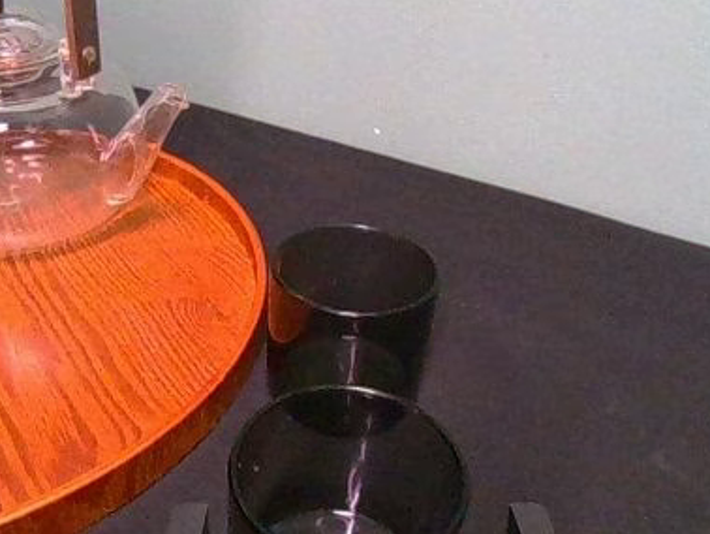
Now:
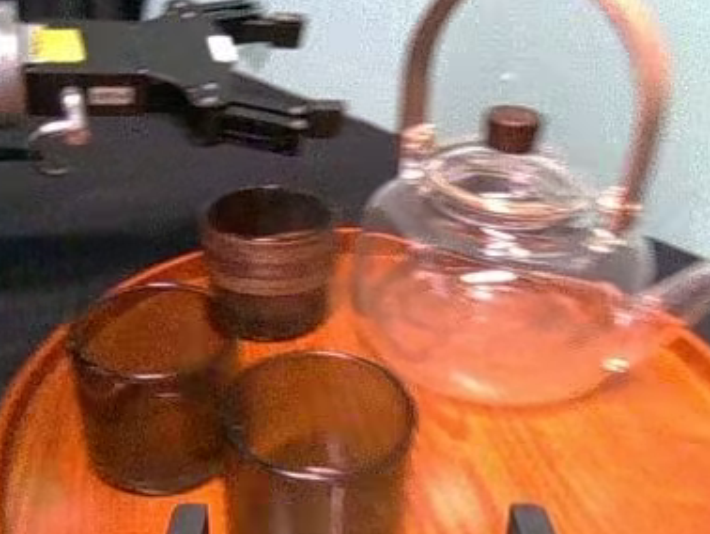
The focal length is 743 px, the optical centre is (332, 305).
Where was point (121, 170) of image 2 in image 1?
out of view
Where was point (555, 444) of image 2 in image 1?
[73, 277]
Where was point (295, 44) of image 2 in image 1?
out of view
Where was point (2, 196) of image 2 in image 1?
out of view
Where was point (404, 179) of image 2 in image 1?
out of view
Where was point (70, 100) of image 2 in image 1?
out of view
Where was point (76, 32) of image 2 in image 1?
out of view
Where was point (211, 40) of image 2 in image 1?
out of view
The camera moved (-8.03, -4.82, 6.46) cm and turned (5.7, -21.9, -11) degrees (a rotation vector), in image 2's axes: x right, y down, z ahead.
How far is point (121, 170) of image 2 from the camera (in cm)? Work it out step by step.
Same point in image 1: out of view, so can't triangulate
Depth: about 60.1 cm
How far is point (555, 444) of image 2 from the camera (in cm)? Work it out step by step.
Same point in image 1: (73, 277)
Lens distortion: small
Without the rotation = (73, 277) rotated by (-5.7, 21.9, 11) degrees = (368, 331)
Disparity in x = 368 - 555 = -187 px
Pixels from centre = 368 - 332 = 36 px
Depth = (focal length * move right - pixels from centre * move ahead) / disparity = (743 * (-8.03) - 36 * 6.46) / (-187) = (-5966.29 - 232.56) / (-187) = -6198.85 / (-187) = 33.1 cm
